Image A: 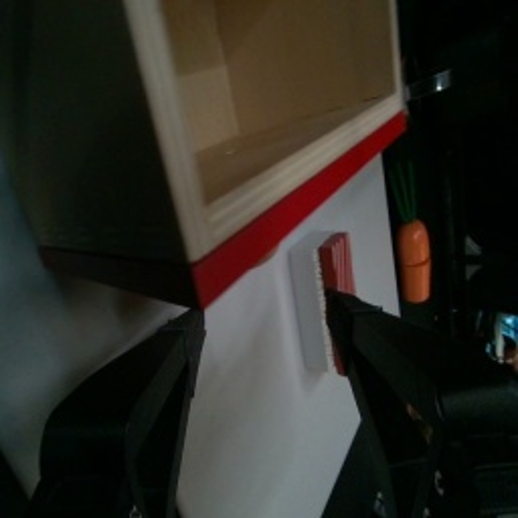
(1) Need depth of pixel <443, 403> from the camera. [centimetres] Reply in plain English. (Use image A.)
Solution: From where the picture was taken, pixel <443, 403> is about 7.2 cm away.
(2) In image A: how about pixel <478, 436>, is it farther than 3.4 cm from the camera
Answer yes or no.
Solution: yes
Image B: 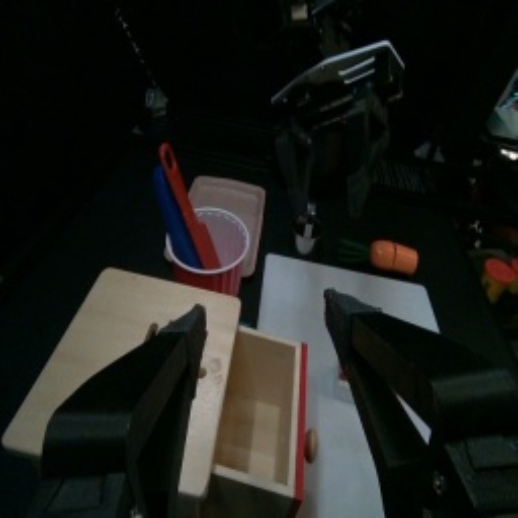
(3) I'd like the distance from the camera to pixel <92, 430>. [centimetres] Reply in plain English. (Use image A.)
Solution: By my estimate, pixel <92, 430> is 7.0 cm from the camera.
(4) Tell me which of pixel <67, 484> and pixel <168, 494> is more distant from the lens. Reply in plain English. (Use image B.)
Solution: When pixel <67, 484> and pixel <168, 494> are compared by camera distance, the farther is pixel <168, 494>.
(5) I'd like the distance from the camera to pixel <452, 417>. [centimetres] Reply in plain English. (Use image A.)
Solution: Looking through the camera, pixel <452, 417> is about 7.1 cm away.
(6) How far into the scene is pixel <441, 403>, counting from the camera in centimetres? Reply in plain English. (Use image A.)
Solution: The distance between the lens and pixel <441, 403> is 7.2 cm.
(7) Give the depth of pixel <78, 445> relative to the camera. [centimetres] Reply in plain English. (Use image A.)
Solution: The camera is separated from pixel <78, 445> by 6.9 cm.
